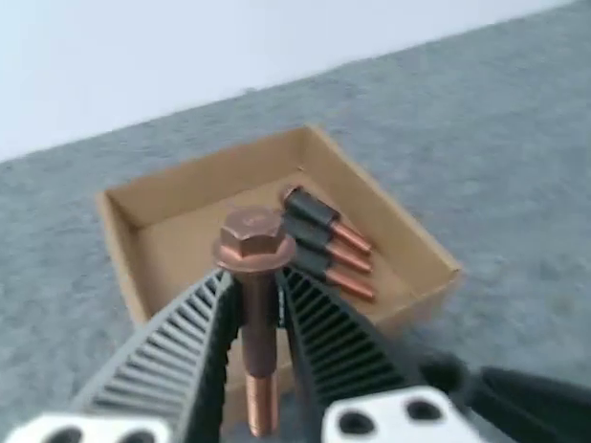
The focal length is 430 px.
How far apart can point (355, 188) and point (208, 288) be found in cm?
24.5

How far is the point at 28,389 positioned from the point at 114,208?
0.462ft

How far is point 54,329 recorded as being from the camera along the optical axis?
30.7 cm

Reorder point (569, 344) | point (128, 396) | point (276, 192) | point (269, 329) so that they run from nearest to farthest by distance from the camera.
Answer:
point (128, 396)
point (269, 329)
point (569, 344)
point (276, 192)

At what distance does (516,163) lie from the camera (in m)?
0.43

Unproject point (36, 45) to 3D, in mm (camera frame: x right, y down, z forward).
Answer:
(-247, -168, 413)

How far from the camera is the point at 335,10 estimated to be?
52.4cm

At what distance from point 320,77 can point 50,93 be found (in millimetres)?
319

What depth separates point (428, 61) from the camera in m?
0.59

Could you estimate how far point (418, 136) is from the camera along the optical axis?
1.552 ft

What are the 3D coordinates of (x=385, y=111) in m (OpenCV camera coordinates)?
(0.107, -0.130, 0.513)

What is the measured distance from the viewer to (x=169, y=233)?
37.4 cm

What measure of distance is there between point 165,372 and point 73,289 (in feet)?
0.94

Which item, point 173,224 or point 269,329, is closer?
point 269,329

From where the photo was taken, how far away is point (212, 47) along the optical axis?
0.49m

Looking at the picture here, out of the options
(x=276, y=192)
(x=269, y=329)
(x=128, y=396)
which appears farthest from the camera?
(x=276, y=192)

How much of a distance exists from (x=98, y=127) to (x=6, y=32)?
125 millimetres

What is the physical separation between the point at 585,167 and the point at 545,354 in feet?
0.74

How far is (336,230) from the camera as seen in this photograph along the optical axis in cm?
33.8

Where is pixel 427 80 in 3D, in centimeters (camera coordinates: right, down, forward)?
(17.0, -18.0, 55.7)

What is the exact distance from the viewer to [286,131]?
1.263 feet

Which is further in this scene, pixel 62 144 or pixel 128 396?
pixel 62 144

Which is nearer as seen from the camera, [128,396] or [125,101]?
[128,396]
